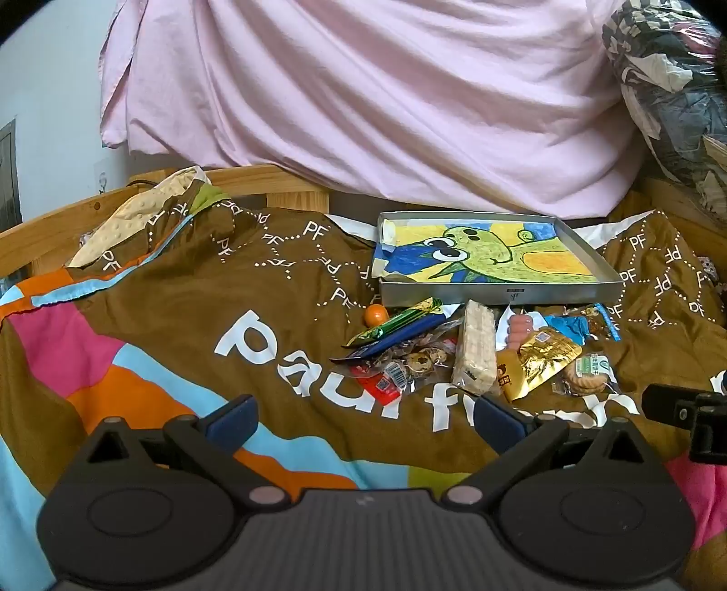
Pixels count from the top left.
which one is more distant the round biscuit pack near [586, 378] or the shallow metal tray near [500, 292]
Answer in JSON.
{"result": "shallow metal tray"}
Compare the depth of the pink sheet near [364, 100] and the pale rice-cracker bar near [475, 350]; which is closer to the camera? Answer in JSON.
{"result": "pale rice-cracker bar"}
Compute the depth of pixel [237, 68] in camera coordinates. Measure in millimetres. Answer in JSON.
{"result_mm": 472}
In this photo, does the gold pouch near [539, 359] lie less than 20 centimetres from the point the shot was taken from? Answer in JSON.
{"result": false}
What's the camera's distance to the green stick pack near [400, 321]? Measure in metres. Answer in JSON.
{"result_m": 0.350}
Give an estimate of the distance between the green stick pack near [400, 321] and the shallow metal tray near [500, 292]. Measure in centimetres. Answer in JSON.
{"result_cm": 13.7}
